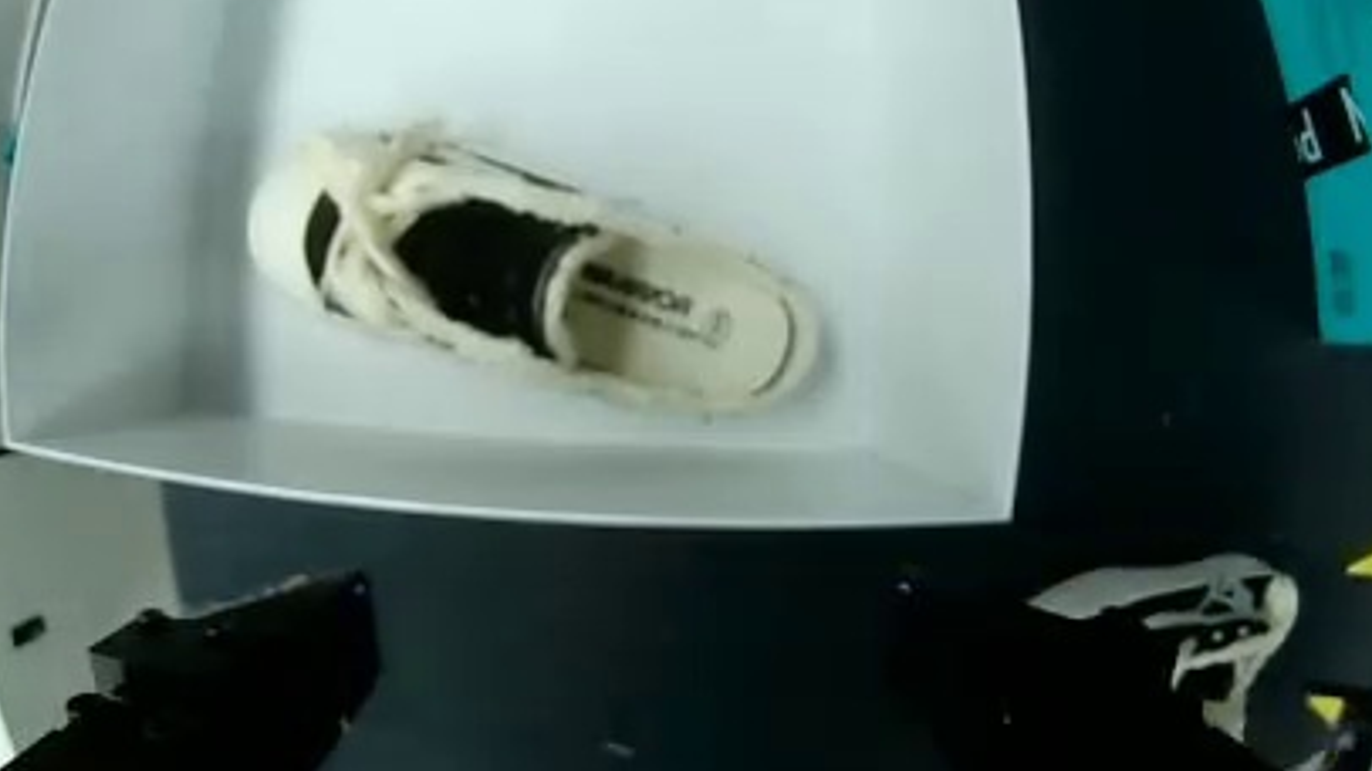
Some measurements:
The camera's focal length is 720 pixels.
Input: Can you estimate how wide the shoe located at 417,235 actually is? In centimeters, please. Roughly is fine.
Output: 7cm.
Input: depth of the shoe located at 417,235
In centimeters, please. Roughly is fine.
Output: 28cm.
